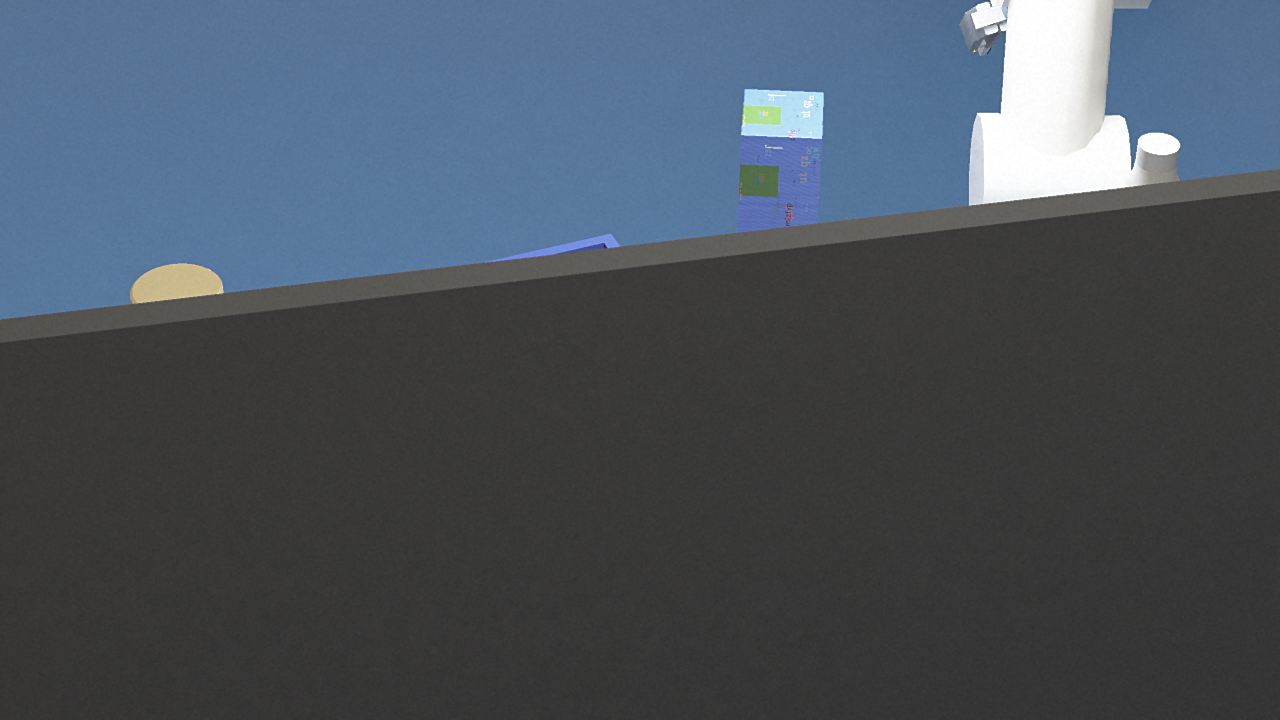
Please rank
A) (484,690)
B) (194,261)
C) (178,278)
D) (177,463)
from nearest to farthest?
(177,463), (484,690), (178,278), (194,261)

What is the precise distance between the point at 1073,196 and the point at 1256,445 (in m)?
0.218

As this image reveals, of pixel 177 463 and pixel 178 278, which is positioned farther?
pixel 178 278

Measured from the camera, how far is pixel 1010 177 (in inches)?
81.01

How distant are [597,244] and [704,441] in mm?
725

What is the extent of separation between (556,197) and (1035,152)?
5.834 feet

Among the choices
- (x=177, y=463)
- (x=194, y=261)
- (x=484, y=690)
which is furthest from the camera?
(x=194, y=261)

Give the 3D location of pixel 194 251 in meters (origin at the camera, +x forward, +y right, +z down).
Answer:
(3.664, -0.632, -0.154)

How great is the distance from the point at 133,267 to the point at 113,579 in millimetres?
2311

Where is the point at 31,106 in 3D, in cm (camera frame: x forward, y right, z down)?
(398.1, -93.8, -39.1)

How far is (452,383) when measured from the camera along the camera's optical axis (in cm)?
134.6

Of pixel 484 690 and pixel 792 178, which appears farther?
pixel 792 178

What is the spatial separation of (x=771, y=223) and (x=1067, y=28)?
29.0 centimetres

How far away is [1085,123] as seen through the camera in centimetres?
205.4

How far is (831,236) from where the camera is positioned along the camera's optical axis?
1351mm

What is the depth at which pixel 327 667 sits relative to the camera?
1.443 metres

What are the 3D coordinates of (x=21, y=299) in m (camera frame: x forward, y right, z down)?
(3.566, -0.854, -0.084)

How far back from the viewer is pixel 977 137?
6.918 ft

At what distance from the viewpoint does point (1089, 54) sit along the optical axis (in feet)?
6.663

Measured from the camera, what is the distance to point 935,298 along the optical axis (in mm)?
1382

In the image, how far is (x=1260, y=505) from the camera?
152.8 centimetres

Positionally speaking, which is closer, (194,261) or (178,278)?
(178,278)

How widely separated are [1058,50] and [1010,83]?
5.3 cm
